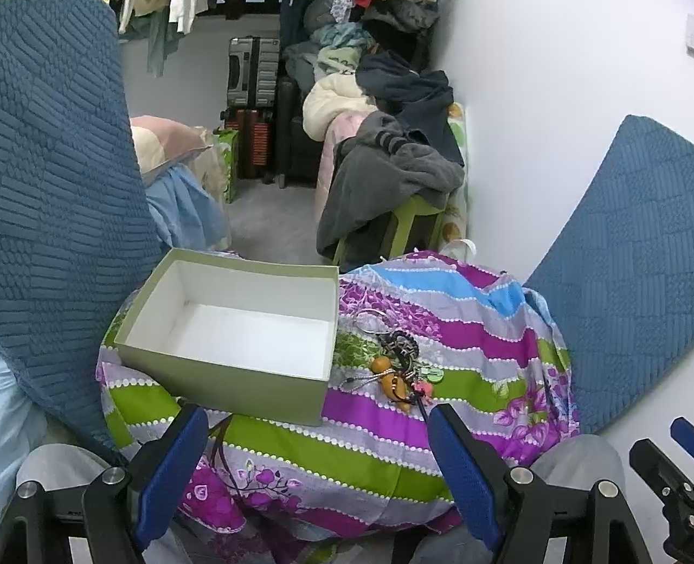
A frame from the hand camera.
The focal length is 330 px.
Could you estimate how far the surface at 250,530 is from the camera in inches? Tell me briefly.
15.8 inches from the camera.

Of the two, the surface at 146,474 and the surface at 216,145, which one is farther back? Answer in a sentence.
The surface at 216,145 lies farther out.

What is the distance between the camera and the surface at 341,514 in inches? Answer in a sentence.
It's roughly 13.7 inches from the lens.

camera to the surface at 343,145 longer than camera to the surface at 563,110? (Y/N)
Y

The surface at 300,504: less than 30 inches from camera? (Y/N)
Y

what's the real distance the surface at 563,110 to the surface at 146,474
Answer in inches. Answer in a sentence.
They're about 35.1 inches apart.

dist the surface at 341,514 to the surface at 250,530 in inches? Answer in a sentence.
I'd say 7.2 inches.

